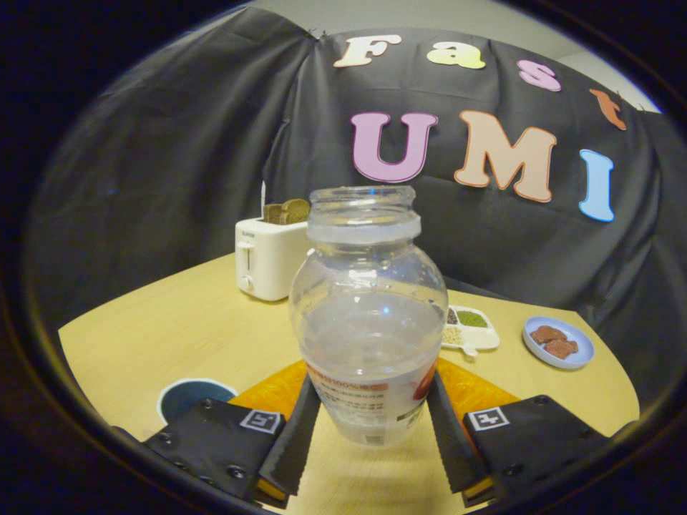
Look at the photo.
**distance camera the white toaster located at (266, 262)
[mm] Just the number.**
413

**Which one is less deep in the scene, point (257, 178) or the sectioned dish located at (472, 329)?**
sectioned dish located at (472, 329)

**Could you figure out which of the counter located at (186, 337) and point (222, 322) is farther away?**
point (222, 322)

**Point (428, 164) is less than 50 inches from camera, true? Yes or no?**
Yes.

